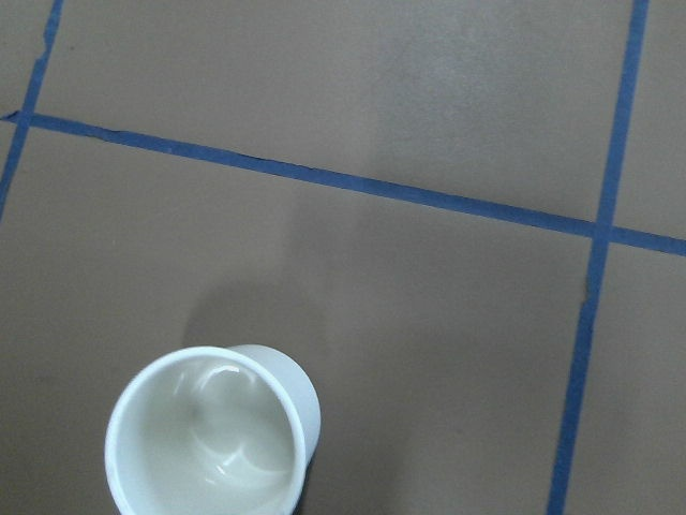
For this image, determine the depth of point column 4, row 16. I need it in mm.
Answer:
358 mm
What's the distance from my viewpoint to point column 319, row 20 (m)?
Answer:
0.337 m
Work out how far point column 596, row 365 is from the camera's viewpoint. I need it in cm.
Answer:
29.8 cm
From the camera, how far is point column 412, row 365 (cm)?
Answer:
30.7 cm
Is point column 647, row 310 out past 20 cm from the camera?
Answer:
Yes
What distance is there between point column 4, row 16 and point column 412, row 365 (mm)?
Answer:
381 mm
